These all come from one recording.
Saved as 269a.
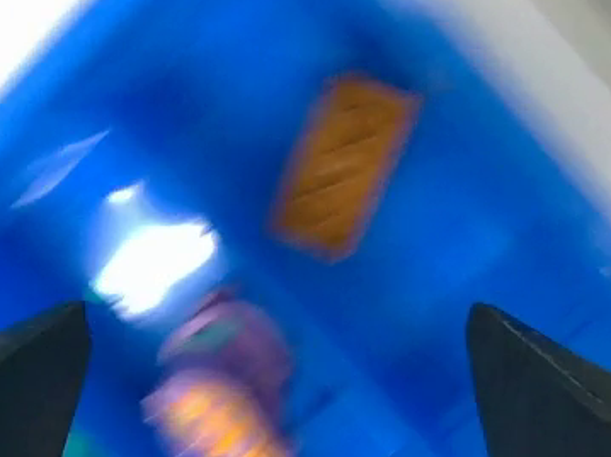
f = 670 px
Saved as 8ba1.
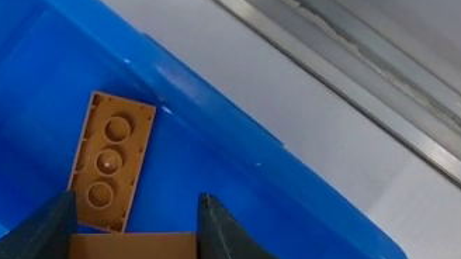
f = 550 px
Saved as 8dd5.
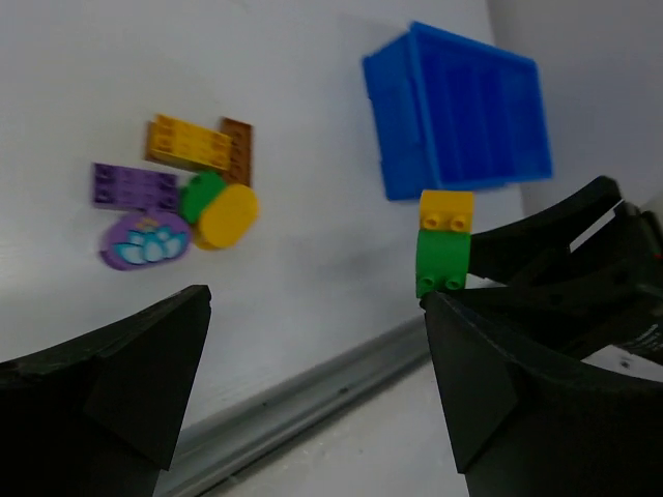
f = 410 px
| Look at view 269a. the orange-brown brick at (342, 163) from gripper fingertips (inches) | 4 |
